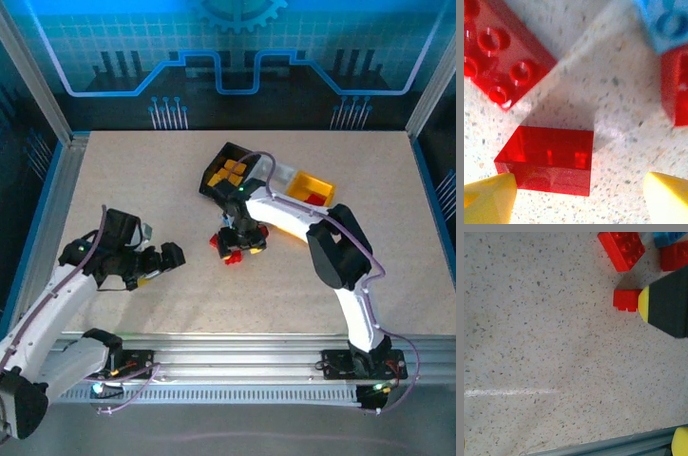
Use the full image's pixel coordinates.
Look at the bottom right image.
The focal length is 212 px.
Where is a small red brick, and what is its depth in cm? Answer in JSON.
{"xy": [626, 300], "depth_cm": 24.1}
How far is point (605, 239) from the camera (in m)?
0.22
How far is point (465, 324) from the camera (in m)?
0.18
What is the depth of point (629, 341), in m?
0.29
